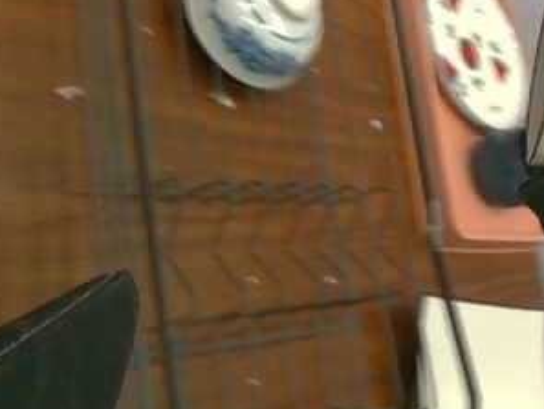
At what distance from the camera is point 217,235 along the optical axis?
534mm

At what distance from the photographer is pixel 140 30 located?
53.6cm

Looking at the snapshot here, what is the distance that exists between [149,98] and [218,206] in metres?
0.093

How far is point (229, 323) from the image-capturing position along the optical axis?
0.522 meters

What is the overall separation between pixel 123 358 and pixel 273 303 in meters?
0.409

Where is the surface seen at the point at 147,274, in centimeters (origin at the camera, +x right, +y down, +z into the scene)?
(-8.0, 4.5, 49.0)

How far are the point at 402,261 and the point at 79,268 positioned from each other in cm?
31.6

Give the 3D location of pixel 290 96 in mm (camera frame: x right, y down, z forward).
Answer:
(17, -94, 623)

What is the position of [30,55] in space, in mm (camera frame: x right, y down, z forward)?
(-151, -94, 474)

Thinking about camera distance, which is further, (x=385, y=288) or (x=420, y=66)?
(x=420, y=66)

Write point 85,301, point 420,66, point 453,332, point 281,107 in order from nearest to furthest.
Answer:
point 85,301
point 453,332
point 281,107
point 420,66

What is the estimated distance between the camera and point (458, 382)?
0.617 meters

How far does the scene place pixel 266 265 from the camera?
55.7cm

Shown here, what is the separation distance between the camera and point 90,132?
489 millimetres

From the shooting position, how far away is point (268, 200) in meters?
0.576

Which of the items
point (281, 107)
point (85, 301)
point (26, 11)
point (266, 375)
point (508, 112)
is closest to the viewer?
point (85, 301)

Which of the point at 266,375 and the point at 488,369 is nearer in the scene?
the point at 266,375

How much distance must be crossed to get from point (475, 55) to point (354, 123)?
23.5 centimetres

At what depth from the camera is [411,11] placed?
28.96 inches

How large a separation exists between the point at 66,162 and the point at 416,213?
1.163ft

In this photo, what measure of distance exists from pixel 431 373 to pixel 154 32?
0.353 meters

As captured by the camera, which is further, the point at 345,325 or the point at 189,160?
the point at 345,325

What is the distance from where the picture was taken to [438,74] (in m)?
0.743
